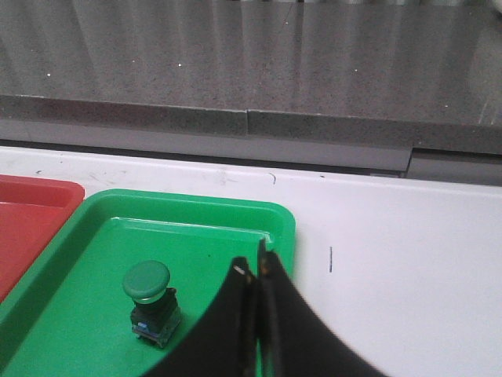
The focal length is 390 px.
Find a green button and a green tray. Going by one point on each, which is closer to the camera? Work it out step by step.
Green button: at (145, 282), depth ≈ 31.4 cm
Green tray: at (65, 325), depth ≈ 36.8 cm
Compare the depths: 31.4 < 36.8
Answer: green button
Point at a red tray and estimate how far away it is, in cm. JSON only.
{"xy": [37, 206], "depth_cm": 51.4}
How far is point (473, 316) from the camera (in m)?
0.374
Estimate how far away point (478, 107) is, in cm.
52.1
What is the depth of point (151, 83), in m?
0.607
